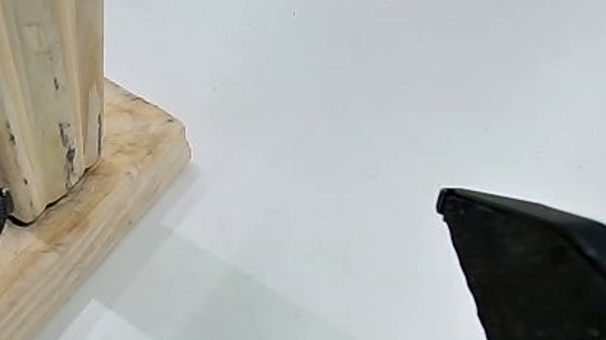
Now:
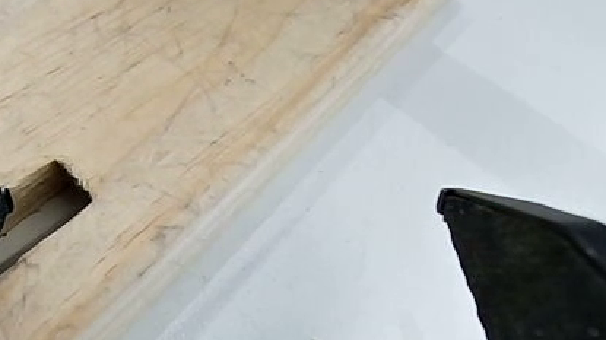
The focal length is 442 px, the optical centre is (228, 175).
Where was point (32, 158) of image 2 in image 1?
out of view
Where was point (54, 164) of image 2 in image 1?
out of view
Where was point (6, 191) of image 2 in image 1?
on the gripper
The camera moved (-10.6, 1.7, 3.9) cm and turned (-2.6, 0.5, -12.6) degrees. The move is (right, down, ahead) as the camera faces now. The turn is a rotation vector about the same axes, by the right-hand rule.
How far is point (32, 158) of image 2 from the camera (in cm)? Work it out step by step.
Match in image 1: out of view, so can't triangulate
Depth by eye ~ 10.6 cm
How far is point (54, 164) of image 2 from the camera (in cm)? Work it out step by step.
Match in image 1: out of view, so can't triangulate
Depth by eye ~ 10.4 cm
